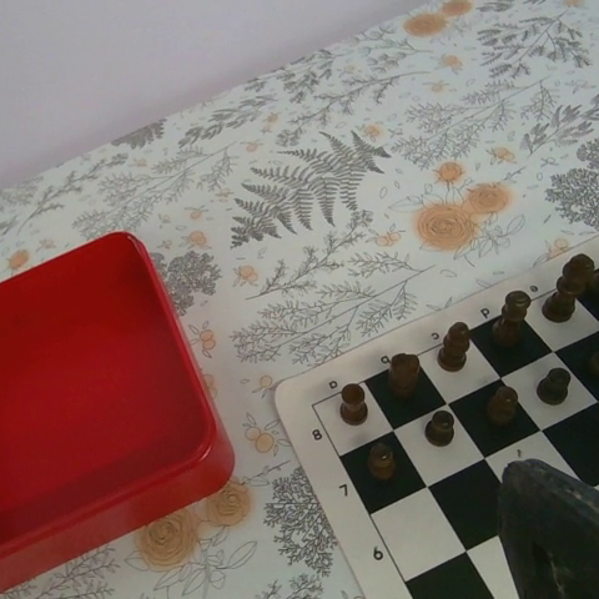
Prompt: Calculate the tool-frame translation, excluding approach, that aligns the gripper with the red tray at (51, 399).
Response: 13.5 cm left; 15.7 cm down

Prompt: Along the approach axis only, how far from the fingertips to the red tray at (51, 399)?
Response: 24.5 cm

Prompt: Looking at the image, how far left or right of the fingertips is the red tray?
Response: 13.5 cm left

